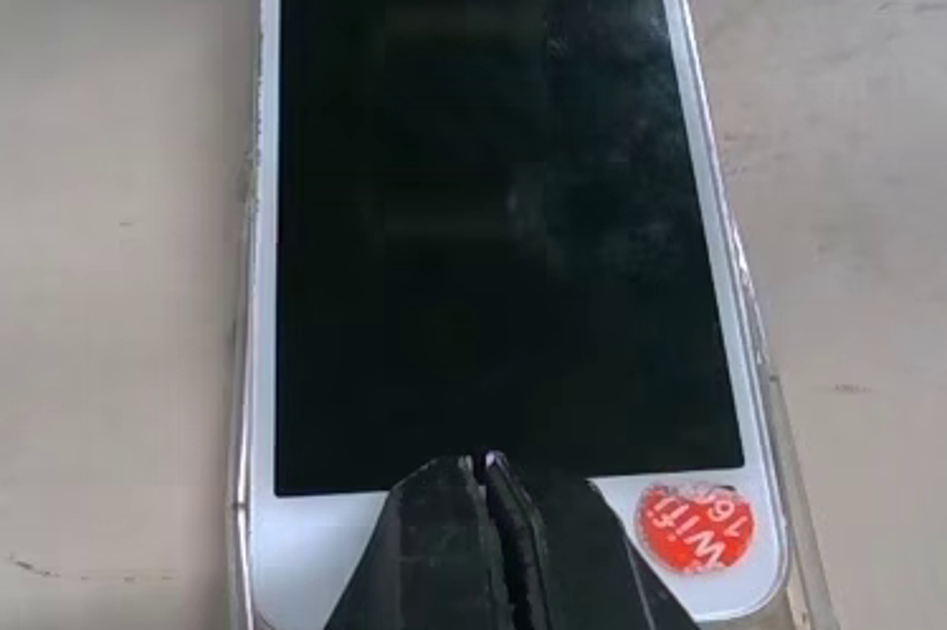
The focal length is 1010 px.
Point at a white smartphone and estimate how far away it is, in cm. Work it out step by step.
Position in the image: (495, 249)
Edge pixels: (250, 244), (728, 215)
Size in the image = sqrt((728 - 250)**2 + (244 - 215)**2) = 479 px
Real size ~ 5.8 cm
Distance = focal length * real size / size in the image = 1010 * 5.8 / 479 = 12.2 cm
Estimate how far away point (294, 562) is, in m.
0.108
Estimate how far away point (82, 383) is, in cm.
12.5
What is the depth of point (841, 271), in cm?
12.3
